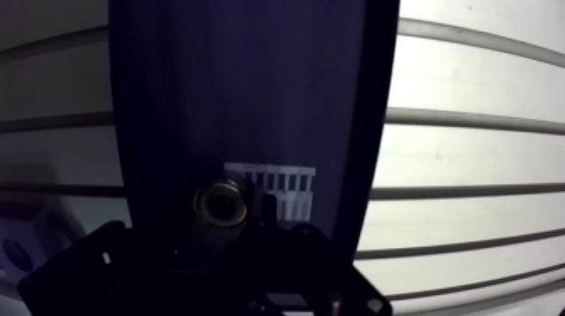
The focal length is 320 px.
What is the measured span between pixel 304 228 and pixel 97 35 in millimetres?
152

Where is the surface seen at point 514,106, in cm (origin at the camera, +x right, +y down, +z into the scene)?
(15.0, -3.9, 16.3)

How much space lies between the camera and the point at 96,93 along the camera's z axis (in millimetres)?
162

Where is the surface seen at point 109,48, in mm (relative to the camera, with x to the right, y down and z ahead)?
(-89, -62, 144)

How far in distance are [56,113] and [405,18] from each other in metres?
0.212

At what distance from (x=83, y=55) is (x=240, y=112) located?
99 mm

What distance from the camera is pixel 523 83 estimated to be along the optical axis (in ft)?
0.513

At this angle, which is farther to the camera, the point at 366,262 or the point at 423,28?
the point at 366,262

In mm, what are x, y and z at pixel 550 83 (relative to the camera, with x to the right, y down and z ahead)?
(183, -56, 155)

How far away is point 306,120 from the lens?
6.48 inches

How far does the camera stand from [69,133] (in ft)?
0.566

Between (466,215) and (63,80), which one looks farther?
(466,215)

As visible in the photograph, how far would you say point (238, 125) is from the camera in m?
0.166

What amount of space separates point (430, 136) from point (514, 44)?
8.5cm

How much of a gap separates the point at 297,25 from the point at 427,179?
0.394 feet

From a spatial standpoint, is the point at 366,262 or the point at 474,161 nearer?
the point at 474,161

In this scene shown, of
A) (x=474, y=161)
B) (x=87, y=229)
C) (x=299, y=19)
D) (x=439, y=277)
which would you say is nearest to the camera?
(x=299, y=19)

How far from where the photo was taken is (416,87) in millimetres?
161

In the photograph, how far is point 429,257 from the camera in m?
0.216

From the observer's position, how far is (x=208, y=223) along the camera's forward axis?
177 millimetres

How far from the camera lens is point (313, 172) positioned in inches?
6.98

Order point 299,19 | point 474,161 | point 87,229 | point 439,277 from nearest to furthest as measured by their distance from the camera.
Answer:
point 299,19 → point 474,161 → point 87,229 → point 439,277

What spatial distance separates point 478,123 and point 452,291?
0.499ft
